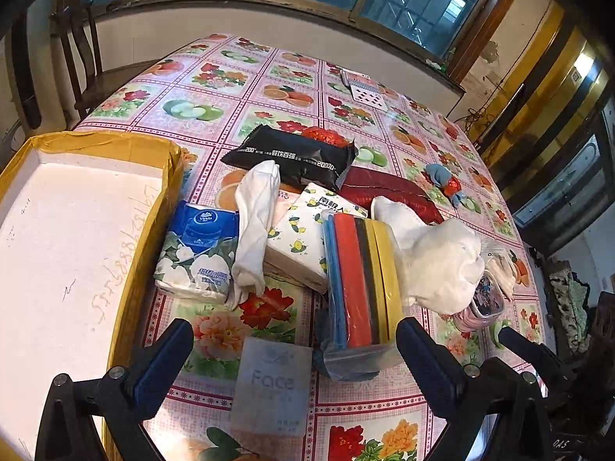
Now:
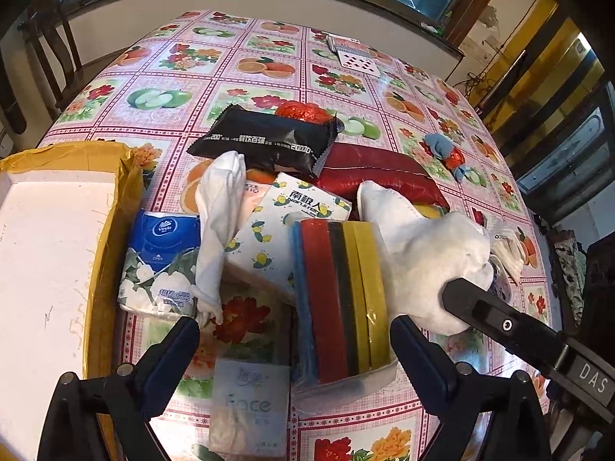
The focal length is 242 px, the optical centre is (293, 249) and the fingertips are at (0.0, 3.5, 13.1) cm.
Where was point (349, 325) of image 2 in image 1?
[372, 300]
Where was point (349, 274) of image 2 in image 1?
[371, 259]
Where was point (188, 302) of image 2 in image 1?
[225, 282]
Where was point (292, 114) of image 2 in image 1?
[316, 137]
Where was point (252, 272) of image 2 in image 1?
[289, 255]
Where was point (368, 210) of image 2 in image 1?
[381, 218]
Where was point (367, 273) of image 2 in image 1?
[384, 261]
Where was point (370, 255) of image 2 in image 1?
[386, 247]
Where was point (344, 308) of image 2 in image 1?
[367, 285]
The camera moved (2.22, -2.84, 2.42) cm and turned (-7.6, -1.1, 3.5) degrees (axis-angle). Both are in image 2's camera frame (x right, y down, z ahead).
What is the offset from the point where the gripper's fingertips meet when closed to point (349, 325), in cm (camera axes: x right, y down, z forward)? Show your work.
Same point in image 1: (372, 300)
Lens distortion: small
Without the rotation = (372, 300) rotated by (7.6, 1.1, -3.5) degrees = (378, 262)
Shift in y = 262 - 325 = -63 px
Pixels from centre = 262 - 249 = 13 px
Depth = (focal length * move down - pixels from centre * move ahead) / shift = (242 * (-2.84) - 13 * 2.42) / (-63) = (-687.28 - 31.46) / (-63) = -718.74 / (-63) = 11.4 cm
Right of the camera ≈ 2.8 cm
Down from the camera ≈ 3.8 cm
Offset = (right, down, depth) - fingertips = (2.8, 3.8, 11.4) - (0.0, 3.5, 13.1) = (2.8, 0.3, -1.7) cm
Would the fingertips close on that exact spot? maybe
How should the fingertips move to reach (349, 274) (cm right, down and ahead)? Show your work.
Same point in image 1: (371, 259)
Lens distortion: small
Without the rotation = (371, 259) rotated by (7.6, 1.1, -3.5) degrees = (376, 222)
Shift in y = 222 - 274 = -52 px
Pixels from centre = 222 - 249 = -27 px
Depth = (focal length * move down - pixels from centre * move ahead) / shift = (242 * (-2.84) - (-27) * 2.42) / (-52) = (-687.28 - (-65.34)) / (-52) = -621.94 / (-52) = 12.0 cm
Right of the camera = (x - centre x) * depth / focal length = (349 - 293) * 12.0 / 242 = 2.8 cm
Down from the camera = (y - centre y) * depth / focal length = (274 - 249) * 12.0 / 242 = 1.2 cm
Offset = (right, down, depth) - fingertips = (2.8, 1.2, 12.0) - (0.0, 3.5, 13.1) = (2.8, -2.3, -1.1) cm
Would the fingertips close on that exact spot? no
